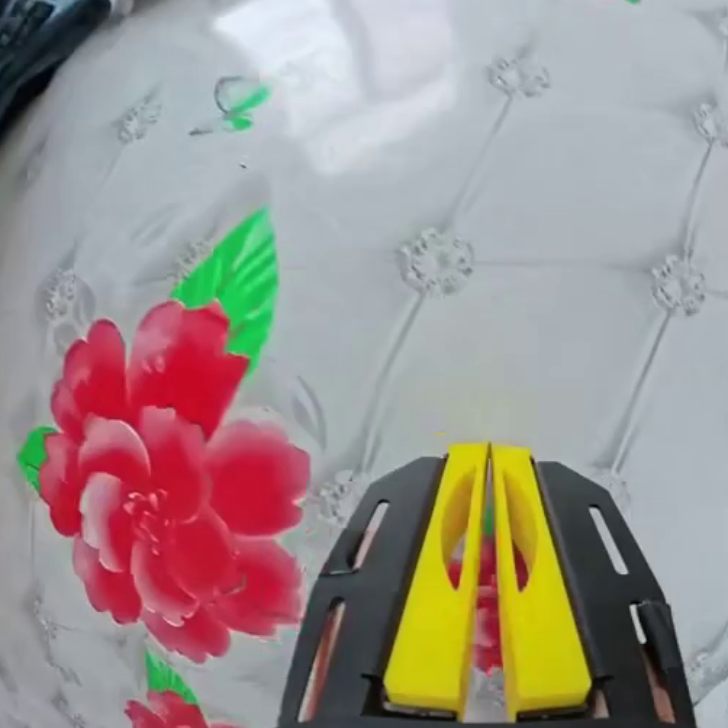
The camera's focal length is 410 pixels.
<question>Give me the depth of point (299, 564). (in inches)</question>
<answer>Around 8.7 in.</answer>
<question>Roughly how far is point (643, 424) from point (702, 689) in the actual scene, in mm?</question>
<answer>Around 222 mm.</answer>
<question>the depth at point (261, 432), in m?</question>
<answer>Around 0.230 m.</answer>
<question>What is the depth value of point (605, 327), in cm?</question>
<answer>Around 19.4 cm.</answer>
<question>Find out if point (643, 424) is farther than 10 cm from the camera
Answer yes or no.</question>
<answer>Yes.</answer>
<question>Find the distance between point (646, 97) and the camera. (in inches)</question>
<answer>Around 7.7 in.</answer>
